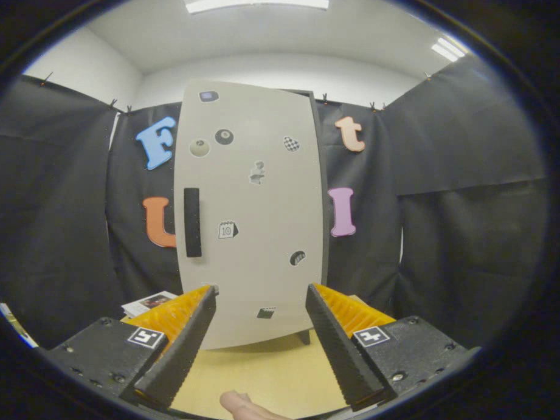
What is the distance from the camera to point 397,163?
103.0cm

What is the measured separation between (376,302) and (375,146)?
1158mm

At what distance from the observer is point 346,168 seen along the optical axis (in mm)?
1059

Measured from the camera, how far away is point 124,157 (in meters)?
0.80

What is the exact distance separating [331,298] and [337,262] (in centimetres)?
102.0

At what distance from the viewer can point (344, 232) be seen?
3.467 ft

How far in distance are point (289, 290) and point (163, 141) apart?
1014mm

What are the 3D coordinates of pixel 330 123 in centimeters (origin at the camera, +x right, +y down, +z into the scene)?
(32.0, -59.5, 104.5)

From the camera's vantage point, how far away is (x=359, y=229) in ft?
3.49

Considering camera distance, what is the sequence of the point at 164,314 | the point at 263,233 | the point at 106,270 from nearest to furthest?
the point at 164,314
the point at 263,233
the point at 106,270

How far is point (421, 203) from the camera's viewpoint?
35.33 inches

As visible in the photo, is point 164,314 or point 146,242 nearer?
point 164,314

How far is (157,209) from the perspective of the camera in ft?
2.80

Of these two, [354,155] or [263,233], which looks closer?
[263,233]

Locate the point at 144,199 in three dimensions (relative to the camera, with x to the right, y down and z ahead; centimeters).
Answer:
(-70.0, -6.8, 84.2)

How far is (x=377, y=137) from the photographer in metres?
1.07

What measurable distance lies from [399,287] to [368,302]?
9.47 inches

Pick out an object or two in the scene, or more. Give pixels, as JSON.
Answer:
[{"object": "small printed booklet", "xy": [149, 302]}, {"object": "light wooden table", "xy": [255, 369]}, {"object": "black vertical handle", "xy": [192, 222]}, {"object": "shoe cabinet", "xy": [255, 190]}]
